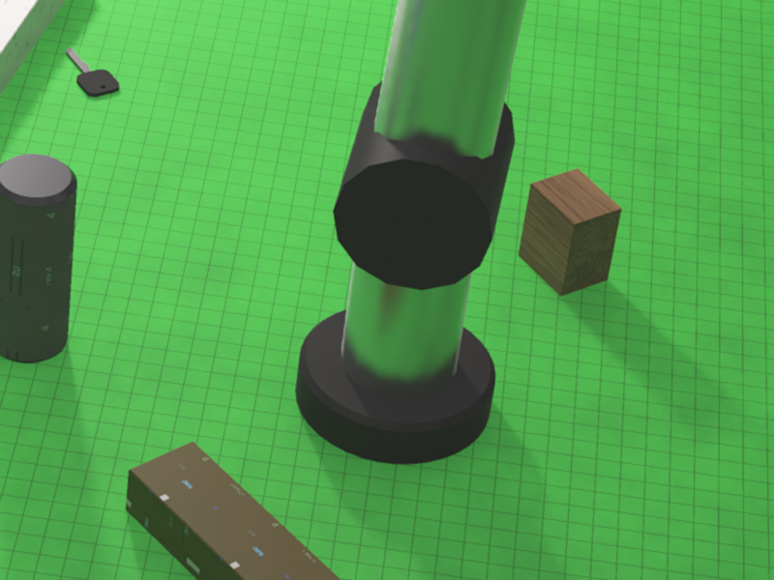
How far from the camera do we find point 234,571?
183.3cm

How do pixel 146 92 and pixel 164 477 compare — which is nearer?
pixel 164 477

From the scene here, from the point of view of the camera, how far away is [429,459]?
197.1 centimetres

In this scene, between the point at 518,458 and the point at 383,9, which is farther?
the point at 383,9

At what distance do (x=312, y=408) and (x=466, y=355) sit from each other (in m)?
0.109

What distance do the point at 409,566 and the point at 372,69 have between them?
52.7 cm

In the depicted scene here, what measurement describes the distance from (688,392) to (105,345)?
0.382 m

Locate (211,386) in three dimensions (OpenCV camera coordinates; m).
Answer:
(-0.113, 0.062, 2.013)

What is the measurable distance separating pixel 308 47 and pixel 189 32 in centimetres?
8.9

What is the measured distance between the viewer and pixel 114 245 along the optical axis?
6.940ft

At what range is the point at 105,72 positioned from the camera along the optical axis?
2266 mm

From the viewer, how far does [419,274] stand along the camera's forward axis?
1.886 meters

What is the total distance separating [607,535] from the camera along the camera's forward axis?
1.944 metres

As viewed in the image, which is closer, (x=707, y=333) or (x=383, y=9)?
(x=707, y=333)

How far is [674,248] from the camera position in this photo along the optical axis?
7.156 feet

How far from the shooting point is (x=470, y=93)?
182.4 centimetres

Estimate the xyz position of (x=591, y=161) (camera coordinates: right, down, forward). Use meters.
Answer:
(0.147, -0.092, 2.251)
